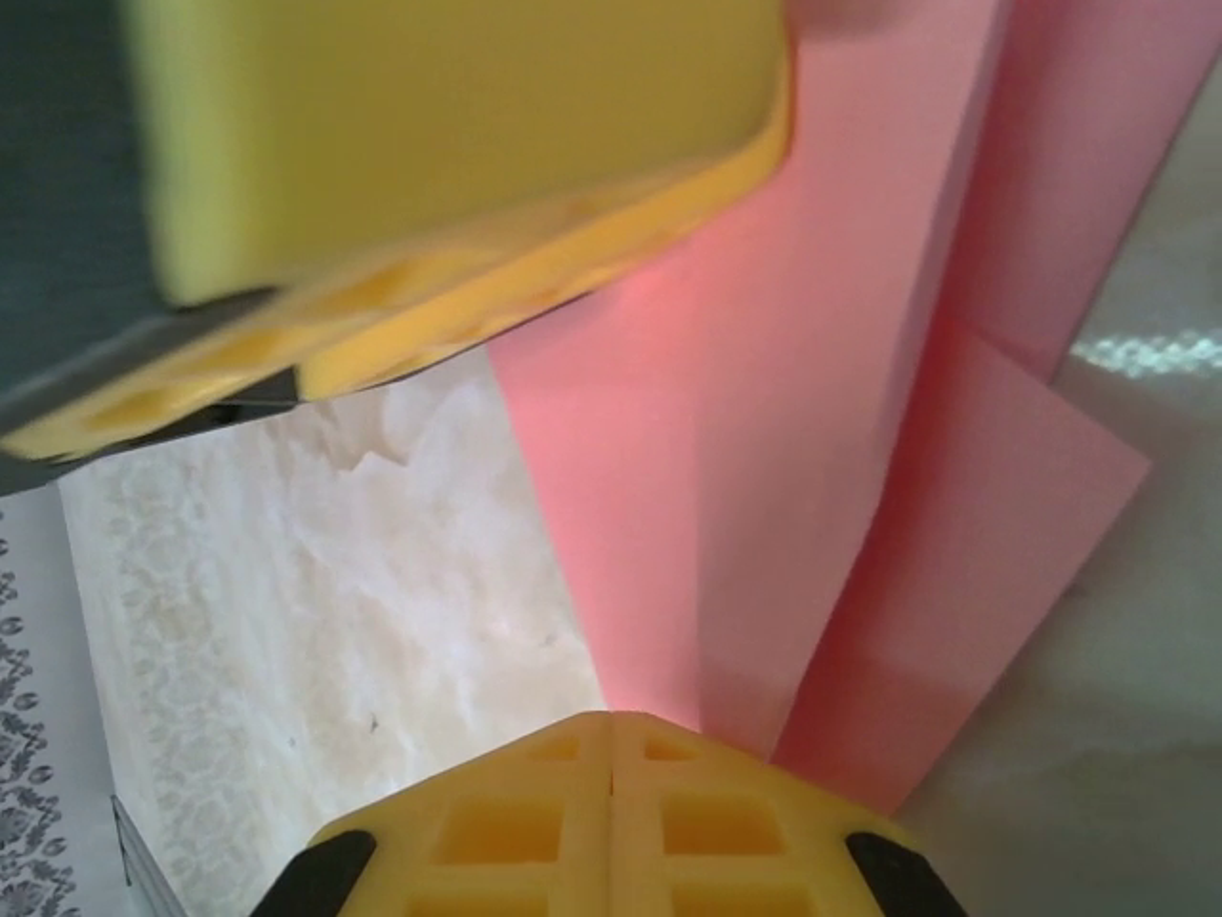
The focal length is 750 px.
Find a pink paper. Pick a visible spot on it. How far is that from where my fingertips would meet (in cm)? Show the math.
Where the fingertips would meet: pixel (616, 750), depth ≈ 9.3 cm
Pink paper: pixel (1100, 77), depth ≈ 6.0 cm
Ahead = object depth - fingertip depth = 6.0 - 9.3 = -3.3 cm
Right of the fingertips ≈ 3.9 cm
Down from the fingertips ≈ -6.7 cm
Total distance = √(ahead² + right² + down²) = √((-3.3)² + 3.9² + (-6.7)²) = 8.4 cm
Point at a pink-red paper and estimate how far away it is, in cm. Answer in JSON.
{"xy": [707, 409], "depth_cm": 9.5}
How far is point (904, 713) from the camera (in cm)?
8.1
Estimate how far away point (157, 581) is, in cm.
33.9
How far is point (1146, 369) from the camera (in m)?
0.06
